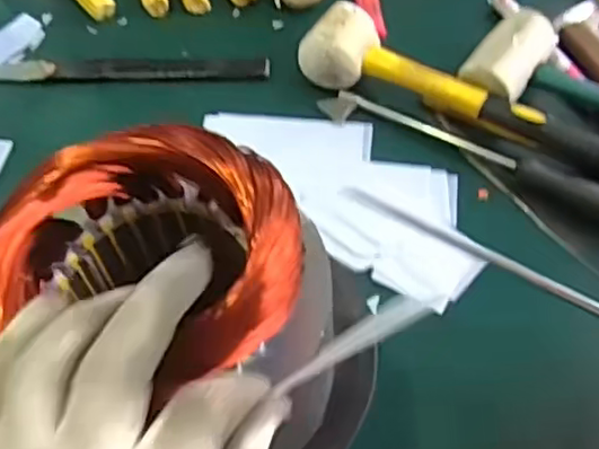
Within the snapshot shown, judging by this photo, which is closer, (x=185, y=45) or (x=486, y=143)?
(x=486, y=143)

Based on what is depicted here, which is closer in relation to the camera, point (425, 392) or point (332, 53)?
point (425, 392)

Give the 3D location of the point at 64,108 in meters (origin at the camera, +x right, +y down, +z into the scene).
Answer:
(-0.184, -0.091, 0.589)

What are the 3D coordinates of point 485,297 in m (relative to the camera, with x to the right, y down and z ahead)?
(0.122, 0.048, 0.462)

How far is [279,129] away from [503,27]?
0.619 ft

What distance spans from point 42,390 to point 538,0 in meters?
0.576

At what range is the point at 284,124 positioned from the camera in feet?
1.848

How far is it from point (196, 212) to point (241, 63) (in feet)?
0.902

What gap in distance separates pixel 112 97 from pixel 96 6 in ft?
0.315

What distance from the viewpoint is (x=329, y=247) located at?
494 millimetres

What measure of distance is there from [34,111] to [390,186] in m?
0.290

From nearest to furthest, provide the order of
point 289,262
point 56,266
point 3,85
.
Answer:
point 289,262
point 56,266
point 3,85

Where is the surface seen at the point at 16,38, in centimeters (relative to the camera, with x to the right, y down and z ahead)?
(-23.6, -15.6, 63.1)

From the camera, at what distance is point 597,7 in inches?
24.16

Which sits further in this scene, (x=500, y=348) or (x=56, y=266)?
(x=500, y=348)

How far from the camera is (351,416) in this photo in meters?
0.432

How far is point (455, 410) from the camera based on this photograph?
1.416 feet

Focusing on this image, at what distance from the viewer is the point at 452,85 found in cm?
52.8

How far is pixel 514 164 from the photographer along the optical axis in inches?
20.11

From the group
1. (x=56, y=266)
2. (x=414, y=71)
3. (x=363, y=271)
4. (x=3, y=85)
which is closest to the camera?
(x=56, y=266)

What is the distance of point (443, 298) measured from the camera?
1.533 feet

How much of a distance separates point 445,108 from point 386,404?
0.234 metres

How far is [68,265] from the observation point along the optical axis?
0.339 m
